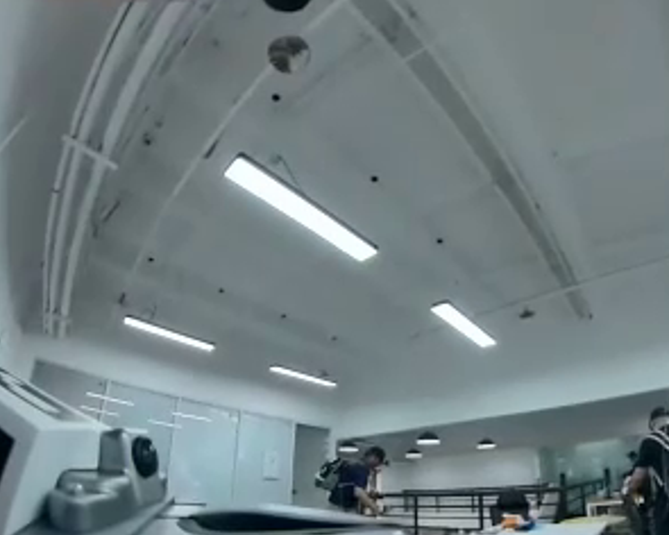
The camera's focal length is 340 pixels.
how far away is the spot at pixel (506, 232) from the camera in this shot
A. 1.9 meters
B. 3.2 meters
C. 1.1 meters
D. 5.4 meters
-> B
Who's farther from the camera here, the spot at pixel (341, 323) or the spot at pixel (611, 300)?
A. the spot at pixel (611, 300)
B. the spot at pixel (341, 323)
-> B
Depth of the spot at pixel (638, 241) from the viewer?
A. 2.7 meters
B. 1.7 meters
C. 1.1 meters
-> A
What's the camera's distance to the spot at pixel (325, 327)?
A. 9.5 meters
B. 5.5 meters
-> B
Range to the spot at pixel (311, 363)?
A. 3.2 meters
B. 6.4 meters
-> B
